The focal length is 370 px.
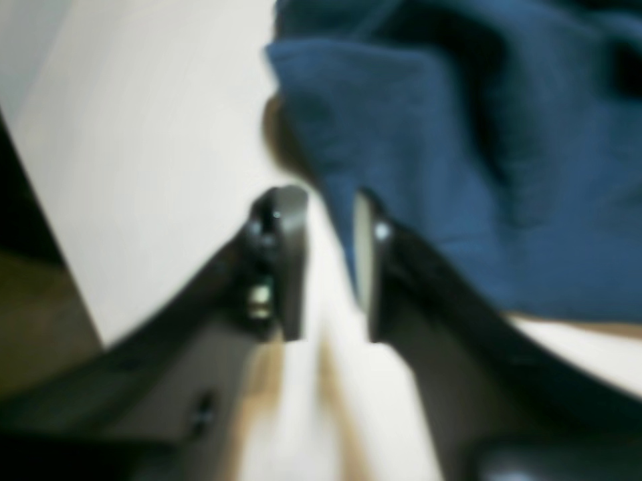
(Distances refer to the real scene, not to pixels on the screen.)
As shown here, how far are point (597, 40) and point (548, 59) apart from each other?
2.5 centimetres

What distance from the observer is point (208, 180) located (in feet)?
0.76

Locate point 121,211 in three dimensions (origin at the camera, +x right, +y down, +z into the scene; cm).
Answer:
(-12.9, -1.9, 24.0)

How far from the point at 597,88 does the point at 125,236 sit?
0.27 meters

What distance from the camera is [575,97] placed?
0.546 feet

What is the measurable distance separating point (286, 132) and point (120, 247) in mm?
127

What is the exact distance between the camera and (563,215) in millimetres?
161

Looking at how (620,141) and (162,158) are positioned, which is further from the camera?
(162,158)

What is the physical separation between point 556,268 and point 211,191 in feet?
0.62

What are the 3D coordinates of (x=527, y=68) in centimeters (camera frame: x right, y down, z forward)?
(9.8, -8.1, 16.9)

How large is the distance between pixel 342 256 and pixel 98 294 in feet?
0.51

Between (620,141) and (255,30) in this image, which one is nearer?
(620,141)

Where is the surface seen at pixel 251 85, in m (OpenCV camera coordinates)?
(-0.044, -0.100, 0.237)

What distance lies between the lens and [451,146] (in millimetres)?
171

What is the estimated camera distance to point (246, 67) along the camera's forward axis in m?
0.24

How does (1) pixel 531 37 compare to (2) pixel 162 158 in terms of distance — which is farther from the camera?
(2) pixel 162 158

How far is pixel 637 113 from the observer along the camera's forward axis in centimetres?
16.2

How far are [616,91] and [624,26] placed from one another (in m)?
0.03

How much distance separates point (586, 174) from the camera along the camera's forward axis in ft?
0.53

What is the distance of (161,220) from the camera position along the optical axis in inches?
9.10

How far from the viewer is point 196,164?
0.23 meters
